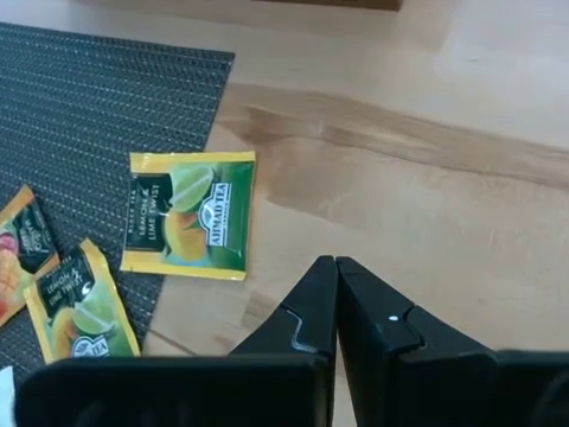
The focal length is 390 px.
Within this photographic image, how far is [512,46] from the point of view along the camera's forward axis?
0.158 metres

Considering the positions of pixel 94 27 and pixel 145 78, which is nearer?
pixel 145 78

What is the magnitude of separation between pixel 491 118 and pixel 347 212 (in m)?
0.073

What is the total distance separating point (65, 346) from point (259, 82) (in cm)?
18.5

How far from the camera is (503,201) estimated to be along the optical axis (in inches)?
5.96

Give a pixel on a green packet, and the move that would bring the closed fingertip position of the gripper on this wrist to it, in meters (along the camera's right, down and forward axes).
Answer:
(190,214), offset (-0.066, -0.018, 0.101)

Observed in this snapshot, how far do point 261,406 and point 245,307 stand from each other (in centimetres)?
15.8

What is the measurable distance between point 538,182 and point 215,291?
0.154 m

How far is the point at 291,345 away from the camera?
0.199 ft

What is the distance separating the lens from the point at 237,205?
19.9cm

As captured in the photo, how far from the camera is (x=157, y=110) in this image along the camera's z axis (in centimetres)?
23.1

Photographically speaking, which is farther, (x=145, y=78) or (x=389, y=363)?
(x=145, y=78)

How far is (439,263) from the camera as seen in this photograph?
0.517 feet

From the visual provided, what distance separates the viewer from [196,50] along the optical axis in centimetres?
22.6

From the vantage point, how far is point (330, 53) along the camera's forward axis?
0.628 ft

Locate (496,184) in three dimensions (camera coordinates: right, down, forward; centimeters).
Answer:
(8.7, -1.2, 15.3)

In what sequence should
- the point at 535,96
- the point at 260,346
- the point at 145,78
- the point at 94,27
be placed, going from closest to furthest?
the point at 260,346, the point at 535,96, the point at 145,78, the point at 94,27

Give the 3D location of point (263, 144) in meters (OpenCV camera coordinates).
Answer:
(-0.010, -0.035, 0.199)
